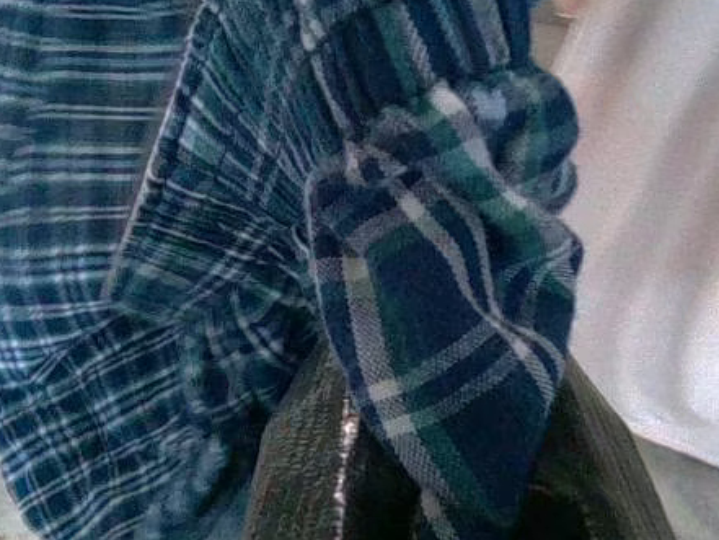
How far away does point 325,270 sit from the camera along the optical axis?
0.064 meters

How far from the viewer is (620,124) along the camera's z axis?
467mm

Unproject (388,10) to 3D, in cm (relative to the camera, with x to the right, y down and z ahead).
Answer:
(0.3, -2.6, 6.7)

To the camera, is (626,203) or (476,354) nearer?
(476,354)

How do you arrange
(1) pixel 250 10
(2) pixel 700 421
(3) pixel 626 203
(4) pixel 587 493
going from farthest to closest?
(2) pixel 700 421
(3) pixel 626 203
(1) pixel 250 10
(4) pixel 587 493

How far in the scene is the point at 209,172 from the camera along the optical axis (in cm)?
9.9

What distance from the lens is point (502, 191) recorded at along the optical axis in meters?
0.066

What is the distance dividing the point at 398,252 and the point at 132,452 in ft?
0.270

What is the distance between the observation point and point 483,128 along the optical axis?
0.066 meters

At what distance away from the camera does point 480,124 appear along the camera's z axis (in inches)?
2.61

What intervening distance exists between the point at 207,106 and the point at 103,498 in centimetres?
7.7

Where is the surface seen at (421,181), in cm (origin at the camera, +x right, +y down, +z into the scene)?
(0.6, -0.9, 6.5)

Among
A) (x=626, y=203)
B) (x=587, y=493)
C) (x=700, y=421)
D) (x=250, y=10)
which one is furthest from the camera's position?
(x=700, y=421)

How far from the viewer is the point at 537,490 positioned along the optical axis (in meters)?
0.060

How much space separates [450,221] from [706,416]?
653 millimetres

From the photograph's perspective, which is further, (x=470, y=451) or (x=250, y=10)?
(x=250, y=10)

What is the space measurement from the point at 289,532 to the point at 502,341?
0.025m

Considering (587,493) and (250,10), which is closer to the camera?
(587,493)

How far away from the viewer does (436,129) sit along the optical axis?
0.065m

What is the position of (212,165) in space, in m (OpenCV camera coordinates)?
(-0.022, -0.015, 0.098)

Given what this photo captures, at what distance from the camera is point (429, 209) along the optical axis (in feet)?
0.208
